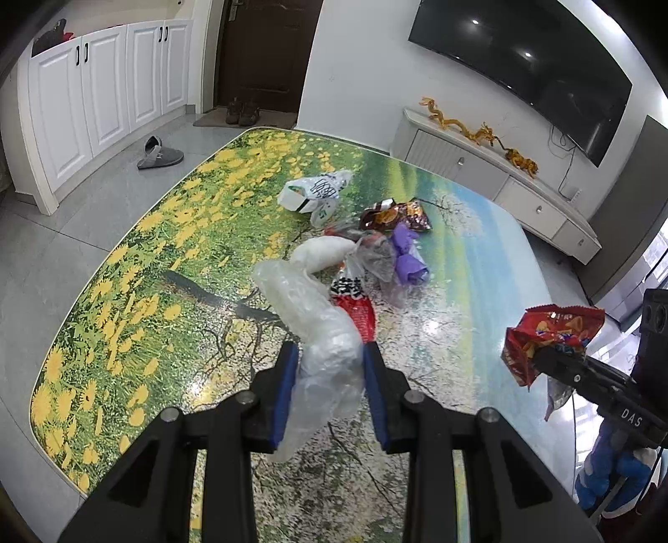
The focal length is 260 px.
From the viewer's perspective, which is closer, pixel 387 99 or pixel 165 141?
pixel 387 99

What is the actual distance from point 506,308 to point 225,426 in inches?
12.61

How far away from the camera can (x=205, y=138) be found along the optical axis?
53.30 inches

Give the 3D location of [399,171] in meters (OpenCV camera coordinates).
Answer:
(0.122, -0.196, 0.414)

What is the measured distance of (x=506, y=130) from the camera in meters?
1.078

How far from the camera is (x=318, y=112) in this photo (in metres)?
1.307

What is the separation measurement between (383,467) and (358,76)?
159.3cm

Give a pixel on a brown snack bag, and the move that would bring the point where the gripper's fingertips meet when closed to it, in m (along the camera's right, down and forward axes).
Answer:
(397,215), offset (0.074, -0.108, 0.142)

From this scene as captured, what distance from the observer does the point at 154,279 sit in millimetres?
195

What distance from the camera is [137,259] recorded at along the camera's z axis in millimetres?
203

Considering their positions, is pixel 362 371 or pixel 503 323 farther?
pixel 503 323

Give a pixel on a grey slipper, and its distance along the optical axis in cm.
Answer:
[160,153], 104.3 cm

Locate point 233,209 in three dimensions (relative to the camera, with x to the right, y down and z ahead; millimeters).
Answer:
(-111, -82, 269)

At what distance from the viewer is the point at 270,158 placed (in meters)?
0.357

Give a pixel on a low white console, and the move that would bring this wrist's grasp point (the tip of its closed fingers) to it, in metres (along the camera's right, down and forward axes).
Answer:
(501,176), offset (0.929, -0.608, 0.950)

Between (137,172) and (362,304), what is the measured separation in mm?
1500

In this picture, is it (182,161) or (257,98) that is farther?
(257,98)

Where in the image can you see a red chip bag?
(551, 334)

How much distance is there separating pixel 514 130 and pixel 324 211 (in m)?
1.622

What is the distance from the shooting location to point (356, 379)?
11.0cm

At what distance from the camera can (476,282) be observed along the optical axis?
279 mm

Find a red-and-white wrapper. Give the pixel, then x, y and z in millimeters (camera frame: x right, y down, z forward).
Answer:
[355,301], at (20, 16, 211)

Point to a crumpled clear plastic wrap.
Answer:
(309, 318)
